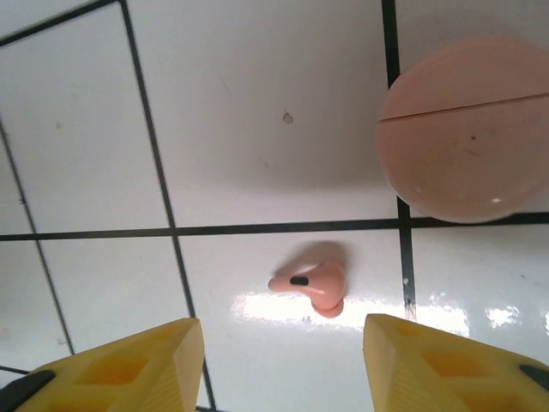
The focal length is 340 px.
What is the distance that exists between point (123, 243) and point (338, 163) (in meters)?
0.115

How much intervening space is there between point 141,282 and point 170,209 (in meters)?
0.047

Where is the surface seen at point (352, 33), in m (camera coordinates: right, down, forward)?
(0.025, -0.057, 0.108)

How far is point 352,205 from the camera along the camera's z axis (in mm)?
122

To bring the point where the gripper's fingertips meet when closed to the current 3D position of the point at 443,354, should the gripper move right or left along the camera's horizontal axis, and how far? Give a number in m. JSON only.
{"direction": "right", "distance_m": 0.033}

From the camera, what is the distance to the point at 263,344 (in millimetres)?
154

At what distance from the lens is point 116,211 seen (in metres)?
0.166

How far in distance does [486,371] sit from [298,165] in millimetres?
85

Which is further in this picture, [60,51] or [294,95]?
[60,51]

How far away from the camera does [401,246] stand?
0.394 feet

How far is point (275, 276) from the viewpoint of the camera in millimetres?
142

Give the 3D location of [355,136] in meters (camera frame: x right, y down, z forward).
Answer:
(0.028, -0.025, 0.116)

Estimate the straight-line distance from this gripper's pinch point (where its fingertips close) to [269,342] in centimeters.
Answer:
6.4

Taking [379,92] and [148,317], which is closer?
[379,92]

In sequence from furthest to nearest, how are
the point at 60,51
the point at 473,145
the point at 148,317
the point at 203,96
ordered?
the point at 148,317
the point at 60,51
the point at 203,96
the point at 473,145

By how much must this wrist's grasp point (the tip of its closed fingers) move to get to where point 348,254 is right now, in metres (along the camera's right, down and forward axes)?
(0.026, -0.017, 0.035)

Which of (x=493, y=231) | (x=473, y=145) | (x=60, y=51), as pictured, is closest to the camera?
(x=473, y=145)

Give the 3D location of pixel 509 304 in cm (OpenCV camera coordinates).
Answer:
(7.8, 3.1, 11.2)

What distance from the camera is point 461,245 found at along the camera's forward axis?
4.43 inches

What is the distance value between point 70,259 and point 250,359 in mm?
115

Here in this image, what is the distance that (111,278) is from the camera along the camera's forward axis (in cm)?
17.9

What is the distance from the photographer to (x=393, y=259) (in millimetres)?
122

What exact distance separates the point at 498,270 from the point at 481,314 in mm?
17

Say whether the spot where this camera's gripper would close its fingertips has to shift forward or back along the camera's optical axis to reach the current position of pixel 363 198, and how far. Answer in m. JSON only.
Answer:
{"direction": "forward", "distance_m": 0.027}

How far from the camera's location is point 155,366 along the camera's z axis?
6.5 centimetres

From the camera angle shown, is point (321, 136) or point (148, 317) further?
point (148, 317)

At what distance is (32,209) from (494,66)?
0.221 metres
